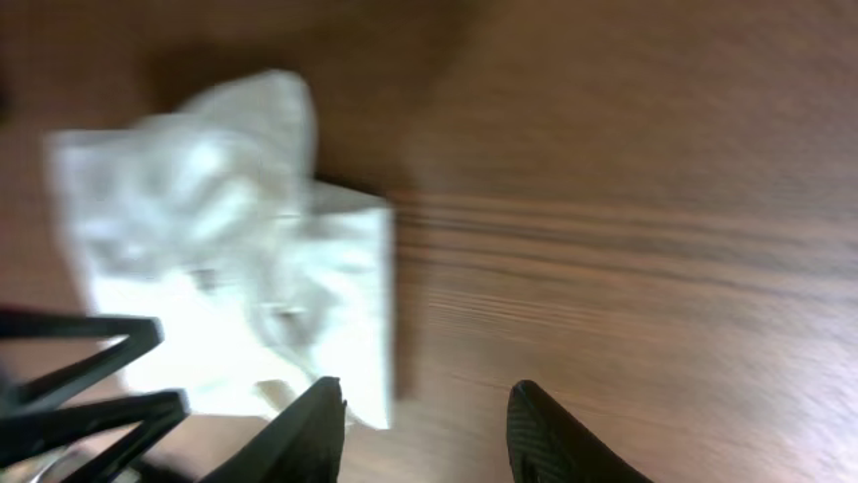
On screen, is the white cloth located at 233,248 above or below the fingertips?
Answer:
above
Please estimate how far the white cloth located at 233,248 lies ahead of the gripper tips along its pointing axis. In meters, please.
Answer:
about 0.111 m
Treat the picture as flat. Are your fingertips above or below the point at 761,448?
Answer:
above
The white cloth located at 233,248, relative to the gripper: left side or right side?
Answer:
left
